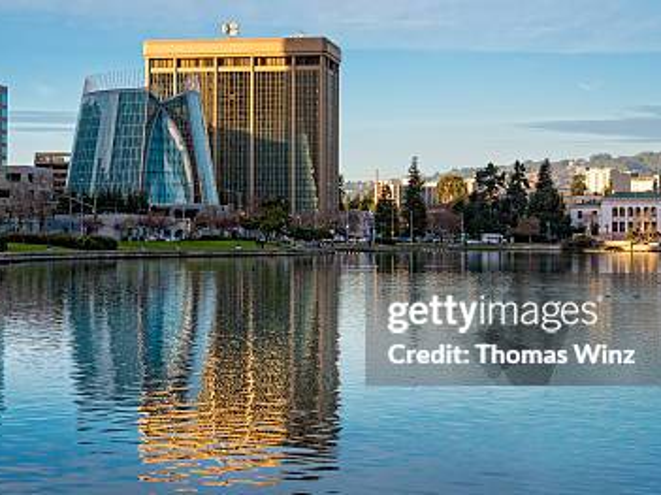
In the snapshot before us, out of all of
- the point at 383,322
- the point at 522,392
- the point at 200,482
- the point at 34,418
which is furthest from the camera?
the point at 383,322

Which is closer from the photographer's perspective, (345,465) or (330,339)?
(345,465)

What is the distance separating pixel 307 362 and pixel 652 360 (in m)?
10.9

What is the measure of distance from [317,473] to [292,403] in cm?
788

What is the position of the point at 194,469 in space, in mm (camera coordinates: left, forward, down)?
(2430, 23420, 3985)

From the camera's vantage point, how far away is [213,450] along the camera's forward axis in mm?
25151

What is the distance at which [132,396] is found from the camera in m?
31.9

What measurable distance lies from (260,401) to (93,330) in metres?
20.0

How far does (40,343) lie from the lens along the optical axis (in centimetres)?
4429

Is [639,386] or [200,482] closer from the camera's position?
[200,482]

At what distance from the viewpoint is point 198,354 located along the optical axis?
41.5m

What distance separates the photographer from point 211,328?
51389 mm

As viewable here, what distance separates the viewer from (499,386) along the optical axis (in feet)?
115

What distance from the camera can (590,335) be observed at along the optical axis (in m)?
50.9

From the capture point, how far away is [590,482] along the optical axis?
23.2 m

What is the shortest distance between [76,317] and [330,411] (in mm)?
28238

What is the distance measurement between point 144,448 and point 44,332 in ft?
81.0

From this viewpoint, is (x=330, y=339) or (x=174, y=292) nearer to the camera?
(x=330, y=339)

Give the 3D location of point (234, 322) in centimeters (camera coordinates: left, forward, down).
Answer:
(400, 5452, 314)

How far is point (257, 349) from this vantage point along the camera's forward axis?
43.3 m

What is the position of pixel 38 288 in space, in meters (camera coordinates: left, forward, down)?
(17.74, 78.99, 2.52)

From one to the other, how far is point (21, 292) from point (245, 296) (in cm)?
1289

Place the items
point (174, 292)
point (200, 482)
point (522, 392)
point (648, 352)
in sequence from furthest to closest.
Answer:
point (174, 292)
point (648, 352)
point (522, 392)
point (200, 482)
